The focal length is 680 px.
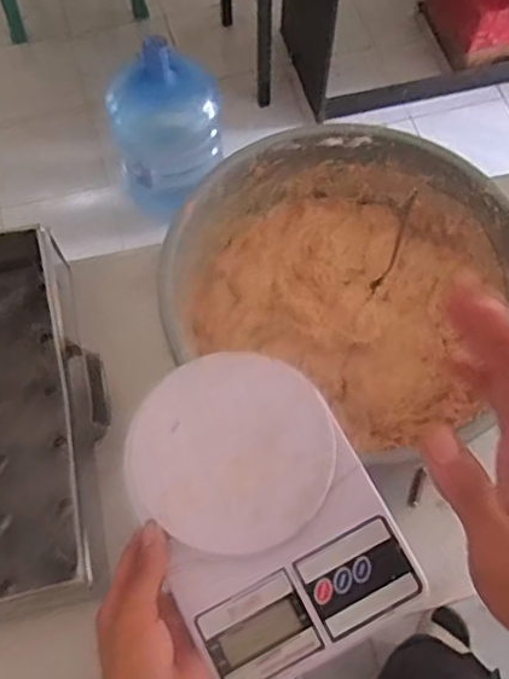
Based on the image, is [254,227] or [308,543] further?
[254,227]

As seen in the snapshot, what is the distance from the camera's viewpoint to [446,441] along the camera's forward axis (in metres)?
0.299

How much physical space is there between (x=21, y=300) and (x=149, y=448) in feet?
1.374

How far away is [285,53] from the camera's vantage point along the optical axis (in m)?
1.948

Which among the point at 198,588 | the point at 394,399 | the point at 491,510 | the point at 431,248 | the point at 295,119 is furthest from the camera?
the point at 295,119

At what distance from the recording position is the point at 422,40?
83.99 inches

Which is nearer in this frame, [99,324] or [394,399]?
[394,399]

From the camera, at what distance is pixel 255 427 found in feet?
1.499

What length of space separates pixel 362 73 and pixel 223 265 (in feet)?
5.030

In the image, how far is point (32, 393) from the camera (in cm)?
77.9

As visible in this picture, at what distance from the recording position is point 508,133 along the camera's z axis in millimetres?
1938

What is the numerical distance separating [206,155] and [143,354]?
0.951 m

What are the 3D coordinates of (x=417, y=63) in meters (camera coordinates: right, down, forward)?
(0.520, -0.875, 2.149)

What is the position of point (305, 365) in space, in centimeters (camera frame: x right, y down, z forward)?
(5.4, 2.8, 71.0)

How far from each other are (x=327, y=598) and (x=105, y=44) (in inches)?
92.03

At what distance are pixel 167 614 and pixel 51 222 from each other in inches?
59.68

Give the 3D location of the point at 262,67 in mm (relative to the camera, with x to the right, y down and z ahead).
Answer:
(25, -749, 1870)

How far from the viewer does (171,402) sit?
47.3 cm

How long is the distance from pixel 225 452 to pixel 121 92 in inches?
52.73

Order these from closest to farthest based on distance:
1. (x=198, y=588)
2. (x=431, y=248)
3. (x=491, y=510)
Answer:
1. (x=491, y=510)
2. (x=198, y=588)
3. (x=431, y=248)

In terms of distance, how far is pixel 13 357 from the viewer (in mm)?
799

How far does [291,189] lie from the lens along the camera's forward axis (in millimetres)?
795

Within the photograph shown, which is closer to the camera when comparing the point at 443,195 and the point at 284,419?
the point at 284,419
